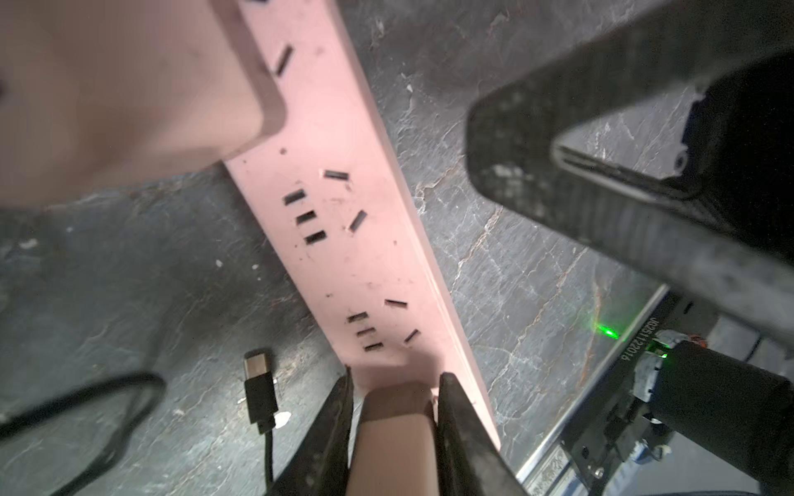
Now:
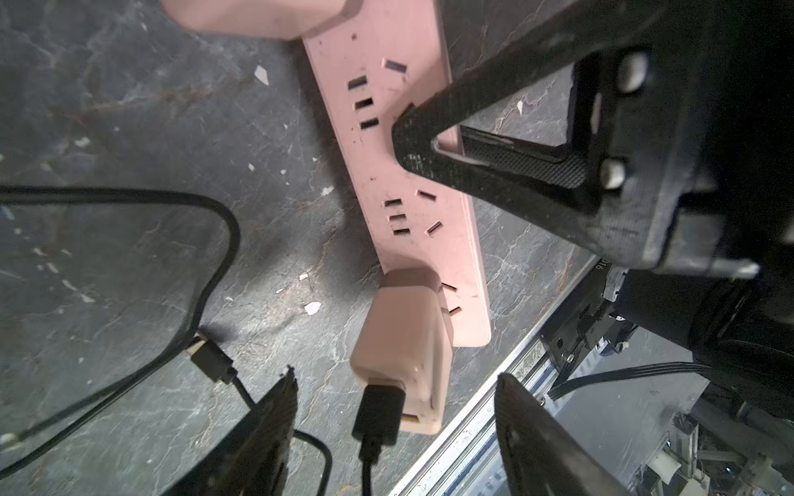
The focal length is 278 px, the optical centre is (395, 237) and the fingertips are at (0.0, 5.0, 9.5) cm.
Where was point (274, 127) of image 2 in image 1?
[247, 221]
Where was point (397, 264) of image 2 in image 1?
[376, 383]
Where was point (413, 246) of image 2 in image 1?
[390, 359]
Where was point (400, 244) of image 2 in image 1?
[375, 360]
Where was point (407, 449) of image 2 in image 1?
out of view
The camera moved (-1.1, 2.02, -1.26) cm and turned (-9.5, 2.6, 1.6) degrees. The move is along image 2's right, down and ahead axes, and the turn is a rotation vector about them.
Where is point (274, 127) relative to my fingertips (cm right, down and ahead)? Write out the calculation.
In image 1: (247, 221)
Lens distortion: small, but non-square pixels can throw off triangulation
Estimated depth ≈ 11.0 cm
Right of the camera ≈ -4.8 cm
Down from the camera ≈ -4.0 cm
Offset = (right, down, depth) - fingertips = (-4.8, -4.0, 11.0) - (0.0, 5.0, 9.5) = (-4.8, -9.0, 1.5) cm
Is that point where the fingertips would close? no
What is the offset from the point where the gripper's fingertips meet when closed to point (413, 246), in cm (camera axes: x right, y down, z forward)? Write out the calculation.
In image 1: (390, 359)
Lens distortion: small, but non-square pixels can throw off triangulation
Estimated depth ≈ 11.8 cm
Right of the camera = (x - centre x) × depth / focal length = (413 - 395) × 11.8 / 278 = 0.8 cm
Down from the camera = (y - centre y) × depth / focal length = (246 - 237) × 11.8 / 278 = 0.4 cm
Offset = (right, down, depth) - fingertips = (0.8, 0.4, 11.8) - (0.0, 5.0, 9.5) = (0.8, -4.6, 2.3) cm
Is that point where the fingertips would close? no
